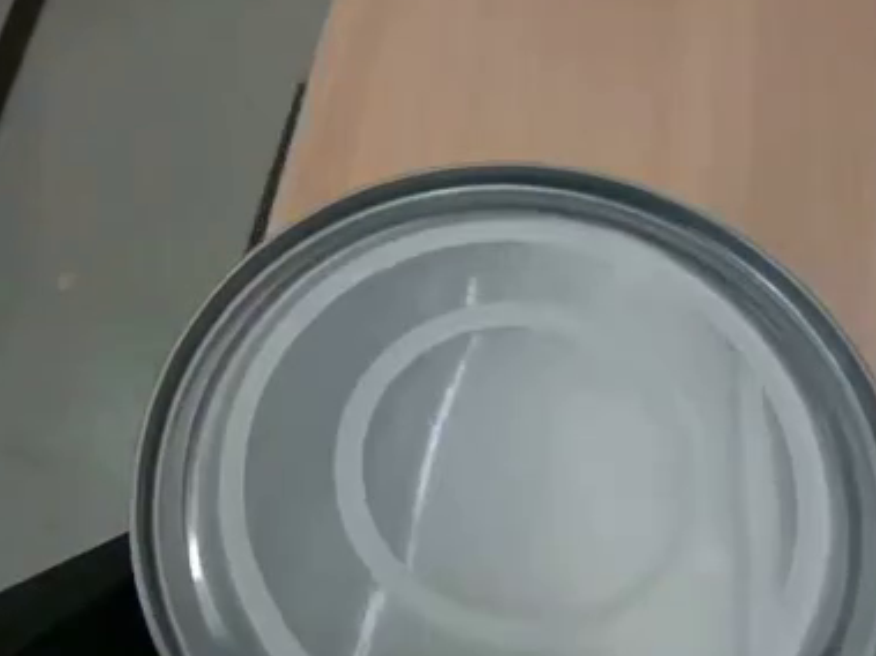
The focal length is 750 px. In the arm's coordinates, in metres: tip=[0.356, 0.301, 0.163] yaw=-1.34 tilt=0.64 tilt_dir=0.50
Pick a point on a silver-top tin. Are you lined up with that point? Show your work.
Silver-top tin: at (528, 495)
Spot straight below the gripper: (505, 535)
Offset right in the image ~ 0.006 m
Offset up in the image ~ 0.002 m
Image right, in the arm's axes = (cos(yaw), sin(yaw)) = (cos(-1.34), sin(-1.34)) = (0.229, -0.973)
Image up, in the arm's axes = (-sin(yaw), cos(yaw)) = (0.973, 0.229)
Move = offset right * image right + offset up * image up = 0.006 * (0.229, -0.973) + 0.002 * (0.973, 0.229) = (0.003, -0.005) m
Goal = tip + move = (0.356, 0.301) + (0.003, -0.005) = (0.359, 0.296) m
Distance to move = sqrt(0.003**2 + (-0.005)**2) = 0.006 m
Lined up (within 0.02 m)? 0.006 < 0.02, so yes
